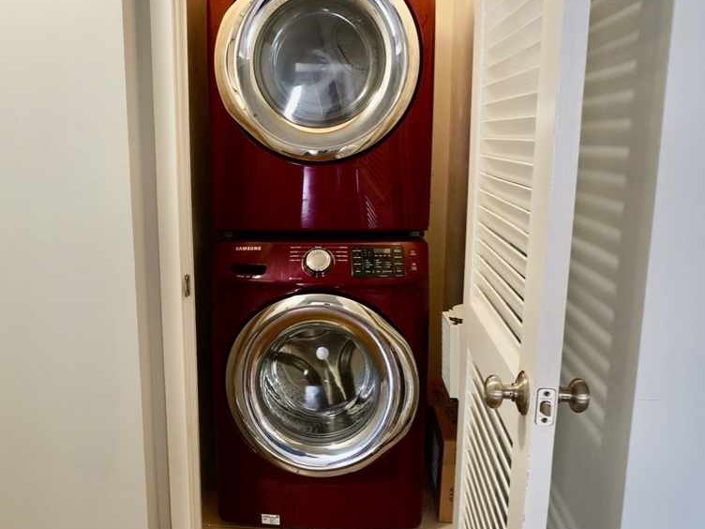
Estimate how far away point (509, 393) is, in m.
0.972
